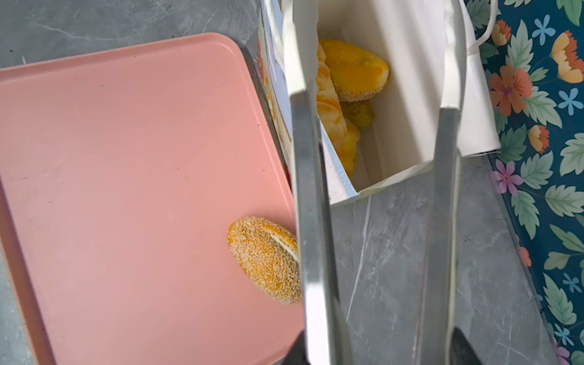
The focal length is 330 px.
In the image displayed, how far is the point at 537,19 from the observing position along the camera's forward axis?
0.359m

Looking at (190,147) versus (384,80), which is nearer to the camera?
(384,80)

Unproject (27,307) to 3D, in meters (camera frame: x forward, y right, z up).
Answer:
(0.405, -0.242, -0.110)

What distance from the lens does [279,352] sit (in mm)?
422

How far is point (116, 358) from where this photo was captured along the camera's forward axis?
0.411 metres

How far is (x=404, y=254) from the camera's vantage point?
0.461 m

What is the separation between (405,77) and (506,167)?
318 mm

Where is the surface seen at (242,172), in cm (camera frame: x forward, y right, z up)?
(44.6, -5.5, 1.3)

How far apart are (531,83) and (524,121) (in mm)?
56

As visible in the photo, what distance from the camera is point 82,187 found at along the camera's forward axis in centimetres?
42.7

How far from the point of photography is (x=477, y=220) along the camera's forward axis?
48.0 cm

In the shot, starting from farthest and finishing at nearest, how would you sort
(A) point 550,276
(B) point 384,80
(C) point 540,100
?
(A) point 550,276, (C) point 540,100, (B) point 384,80

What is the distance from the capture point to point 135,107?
442mm

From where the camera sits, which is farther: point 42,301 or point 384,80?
point 42,301

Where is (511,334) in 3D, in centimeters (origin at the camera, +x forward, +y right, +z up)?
(46.3, 33.8, -22.4)

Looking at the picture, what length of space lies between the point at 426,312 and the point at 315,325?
0.029 metres

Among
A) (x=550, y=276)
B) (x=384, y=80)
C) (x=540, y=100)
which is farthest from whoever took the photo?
(x=550, y=276)

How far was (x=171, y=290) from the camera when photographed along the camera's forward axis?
423 millimetres

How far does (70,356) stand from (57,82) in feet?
0.883

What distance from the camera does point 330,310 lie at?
3.20 inches

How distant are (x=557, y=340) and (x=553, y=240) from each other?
17.9 cm

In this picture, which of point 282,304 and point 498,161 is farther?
point 498,161

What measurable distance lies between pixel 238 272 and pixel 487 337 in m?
0.371
